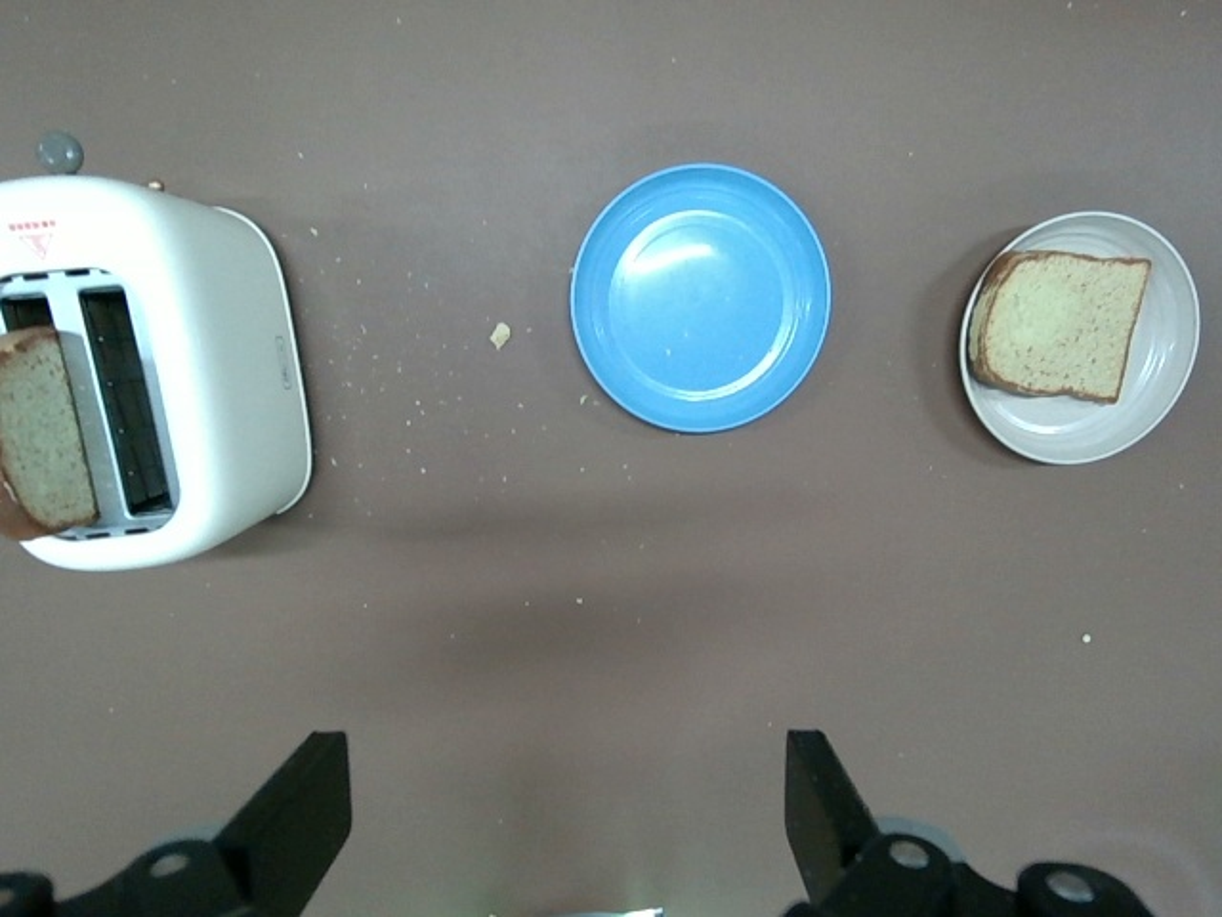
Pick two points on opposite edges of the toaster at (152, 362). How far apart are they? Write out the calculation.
True size ≈ 21.1 cm
Edges: (134, 186), (174, 560)
Size in pixels = sqrt((174 - 134)^2 + (560 - 186)^2) = 376 px
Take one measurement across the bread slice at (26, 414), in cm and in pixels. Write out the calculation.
True size ≈ 10.4 cm
Edges: (8, 333), (52, 532)
Size in pixels = sqrt((52 - 8)^2 + (532 - 333)^2) = 204 px
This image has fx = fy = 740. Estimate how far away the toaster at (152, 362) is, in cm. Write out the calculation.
Depth = focal length * true size / size in pixels = 740 * 21.1 / 376 = 41.5 cm
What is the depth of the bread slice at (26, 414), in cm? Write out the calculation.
Depth = focal length * true size / size in pixels = 740 * 10.4 / 204 = 37.7 cm
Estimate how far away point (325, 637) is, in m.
0.61
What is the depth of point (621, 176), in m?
0.56
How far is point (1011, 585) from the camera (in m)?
0.64
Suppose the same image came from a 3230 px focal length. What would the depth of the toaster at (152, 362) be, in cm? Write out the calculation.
Depth = focal length * true size / size in pixels = 3230 * 21.1 / 376 = 181.3 cm
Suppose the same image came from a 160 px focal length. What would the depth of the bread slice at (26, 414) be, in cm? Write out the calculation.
Depth = focal length * true size / size in pixels = 160 * 10.4 / 204 = 8.2 cm
